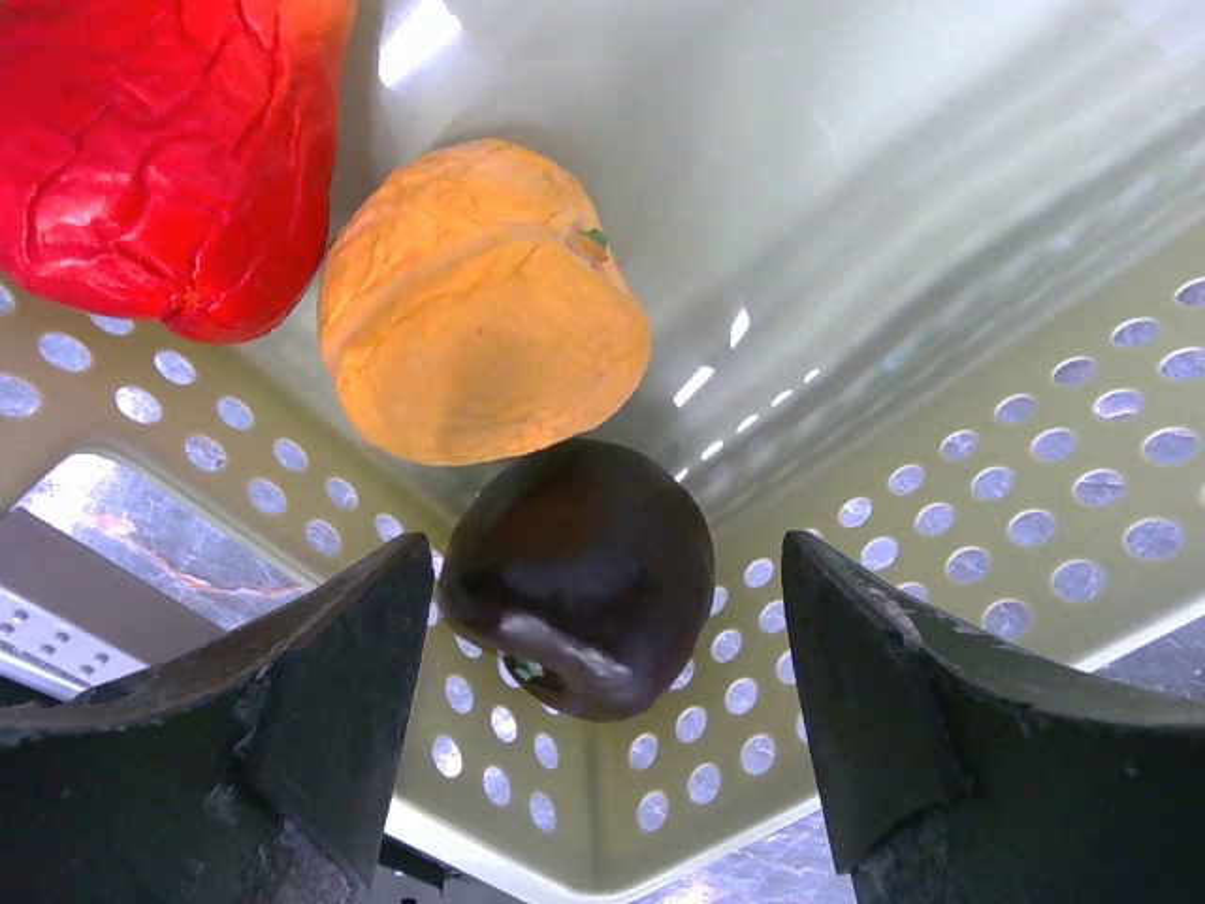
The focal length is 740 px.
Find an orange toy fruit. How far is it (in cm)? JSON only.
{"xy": [482, 328], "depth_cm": 12.8}
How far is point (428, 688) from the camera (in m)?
0.161
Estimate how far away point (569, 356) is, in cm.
13.3
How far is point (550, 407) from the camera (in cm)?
13.7
